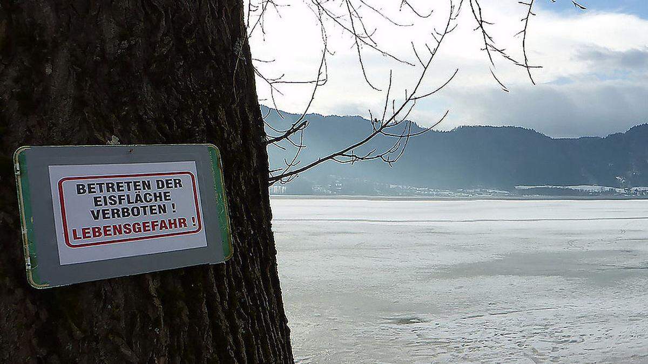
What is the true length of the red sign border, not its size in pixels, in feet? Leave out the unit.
0.9
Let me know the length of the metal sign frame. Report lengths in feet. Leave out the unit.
1.3
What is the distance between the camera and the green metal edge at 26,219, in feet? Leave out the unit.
6.4
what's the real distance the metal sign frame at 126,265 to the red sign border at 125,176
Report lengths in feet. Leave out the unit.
0.6
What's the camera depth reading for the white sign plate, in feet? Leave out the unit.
6.6
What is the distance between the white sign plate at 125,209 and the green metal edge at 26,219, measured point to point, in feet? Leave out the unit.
0.6
